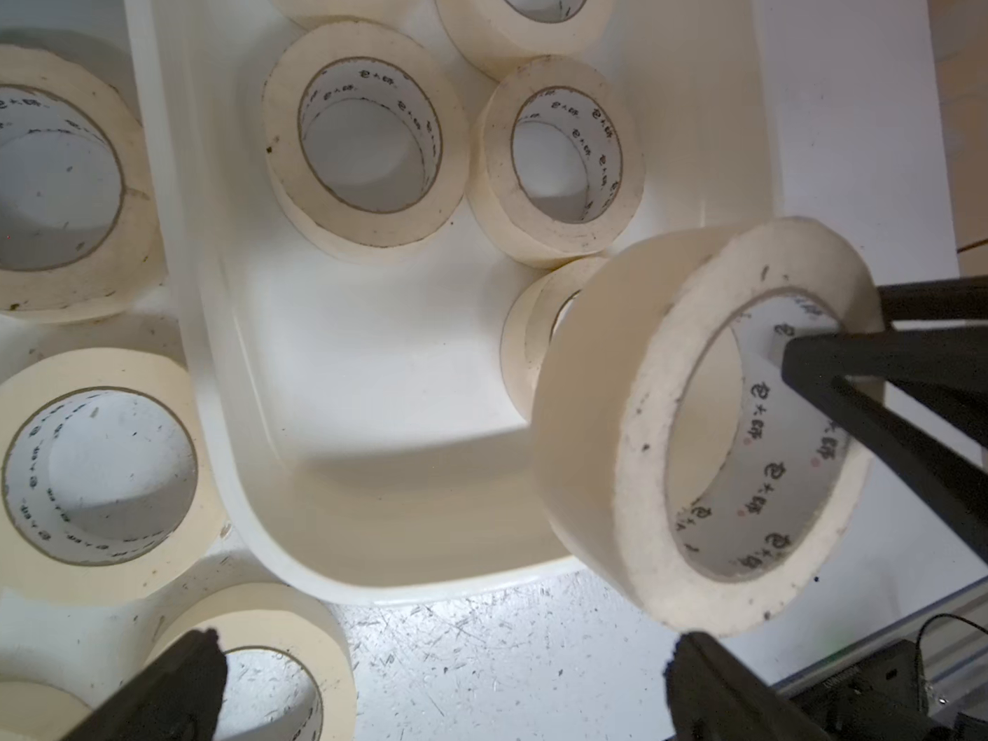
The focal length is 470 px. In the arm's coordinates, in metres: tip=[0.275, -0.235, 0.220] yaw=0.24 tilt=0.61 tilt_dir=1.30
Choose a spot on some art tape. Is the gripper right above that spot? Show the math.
Art tape: pixel (88, 503)
Spot straight below the gripper: (342, 498)
Offset right in the image ≈ -0.133 m
Offset up in the image ≈ 0.003 m
Image right, in the arm's axes = (cos(yaw), sin(yaw)) = (cos(0.24), sin(0.24)) = (0.971, 0.238)
Image up, in the arm's axes = (-sin(yaw), cos(yaw)) = (-0.238, 0.971)
Move = offset right × image right + offset up × image up = -0.133 × (0.971, 0.238) + 0.003 × (-0.238, 0.971) = (-0.130, -0.029) m
New position = tip + move = (0.275, -0.235) + (-0.130, -0.029) = (0.145, -0.264) m
Distance to move = √((-0.130)² + (-0.029)²) = 0.133 m
Lined up (within 0.02 m)? 0.133 ≥ 0.02, so no
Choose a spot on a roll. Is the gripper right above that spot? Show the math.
Roll: pixel (4, 171)
Spot straight below the gripper: (342, 498)
Offset right in the image ≈ -0.172 m
Offset up in the image ≈ 0.166 m
Image right, in the arm's axes = (cos(yaw), sin(yaw)) = (cos(0.24), sin(0.24)) = (0.971, 0.238)
Image up, in the arm's axes = (-sin(yaw), cos(yaw)) = (-0.238, 0.971)
Move = offset right × image right + offset up × image up = -0.172 × (0.971, 0.238) + 0.166 × (-0.238, 0.971) = (-0.207, 0.120) m
New position = tip + move = (0.275, -0.235) + (-0.207, 0.120) = (0.068, -0.115) m
Distance to move = √((-0.207)² + 0.120²) = 0.239 m
Lined up (within 0.02 m)? 0.239 ≥ 0.02, so no
